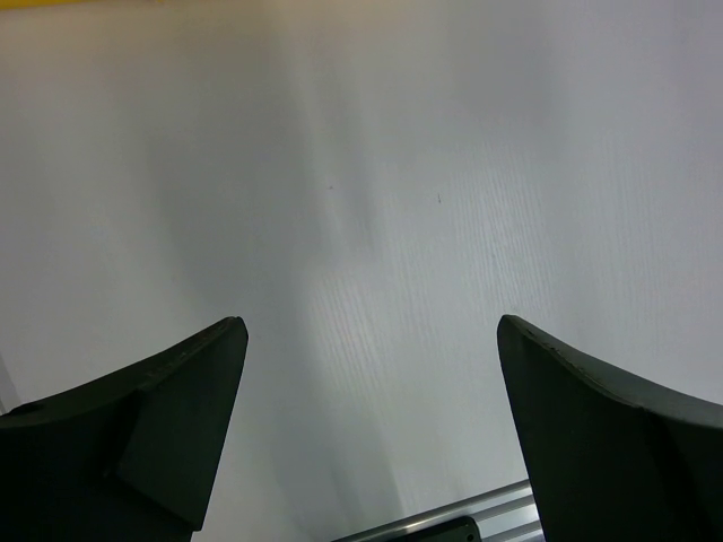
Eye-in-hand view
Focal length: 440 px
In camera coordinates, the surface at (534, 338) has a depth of 11.8 cm.
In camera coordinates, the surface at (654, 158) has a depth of 37.2 cm.
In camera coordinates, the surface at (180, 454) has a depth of 10.1 cm.
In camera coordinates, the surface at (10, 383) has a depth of 32.9 cm.
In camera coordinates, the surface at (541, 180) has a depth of 36.1 cm.
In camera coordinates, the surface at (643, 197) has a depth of 37.7 cm.
